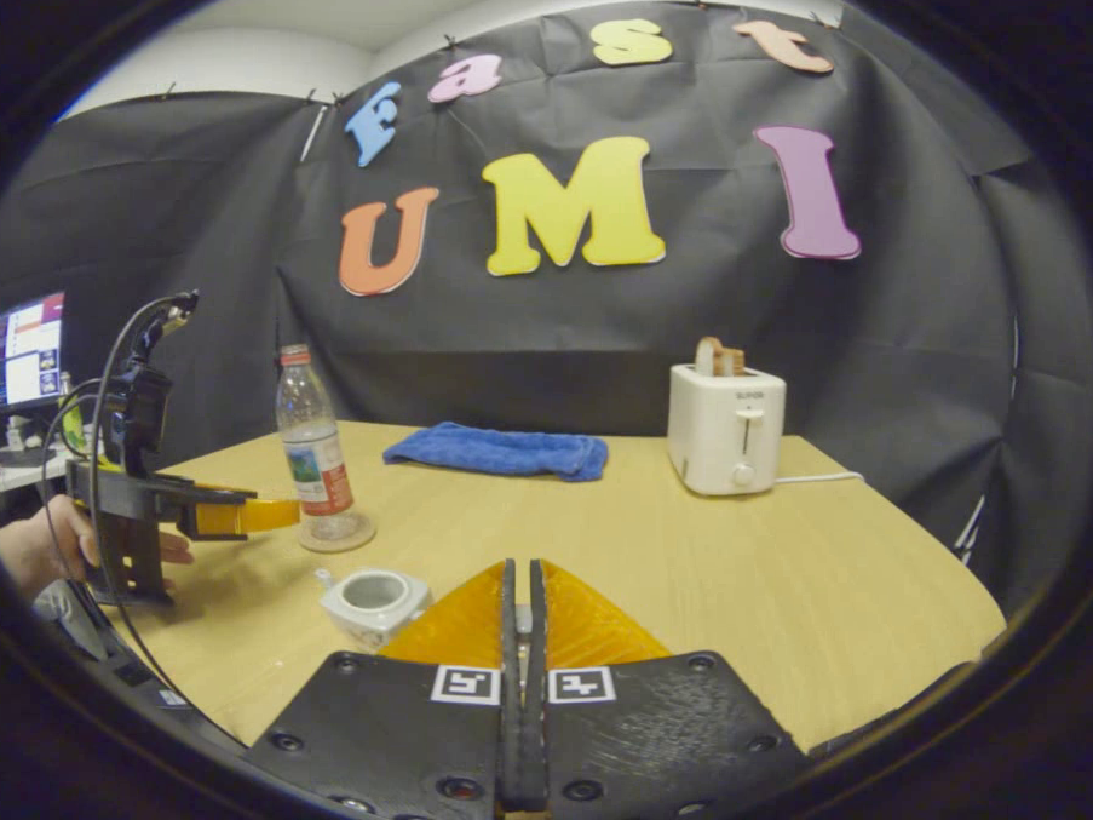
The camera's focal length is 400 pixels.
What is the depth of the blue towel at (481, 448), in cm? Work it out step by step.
True span ≈ 33.1 cm
Opposite edges: (401, 441), (606, 461)
Apparent span = √((606 - 401)² + (461 - 441)²) = 206 px
Distance = focal length × true span / apparent span = 400 × 33.1 / 206 = 64.3 cm
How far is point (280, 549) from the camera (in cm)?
33.1
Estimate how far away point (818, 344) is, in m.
0.490
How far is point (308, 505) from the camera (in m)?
0.338
